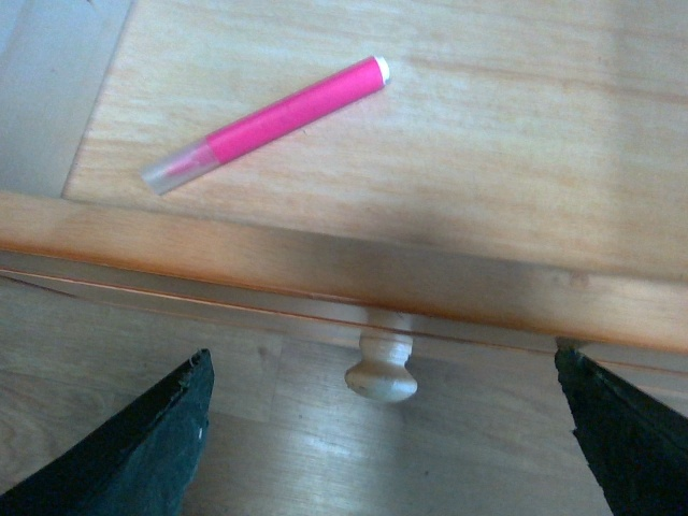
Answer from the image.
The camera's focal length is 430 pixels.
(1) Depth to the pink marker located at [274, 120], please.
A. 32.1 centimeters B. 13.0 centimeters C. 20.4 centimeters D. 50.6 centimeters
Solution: C
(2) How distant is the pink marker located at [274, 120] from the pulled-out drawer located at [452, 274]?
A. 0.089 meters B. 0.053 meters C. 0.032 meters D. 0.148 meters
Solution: D
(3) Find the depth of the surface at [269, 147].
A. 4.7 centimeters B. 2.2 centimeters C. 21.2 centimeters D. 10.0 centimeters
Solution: C
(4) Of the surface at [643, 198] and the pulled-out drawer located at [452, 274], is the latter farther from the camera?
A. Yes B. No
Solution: B
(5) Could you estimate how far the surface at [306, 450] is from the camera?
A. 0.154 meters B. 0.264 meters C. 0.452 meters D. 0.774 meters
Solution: C
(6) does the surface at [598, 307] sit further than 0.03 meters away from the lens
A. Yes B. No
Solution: A
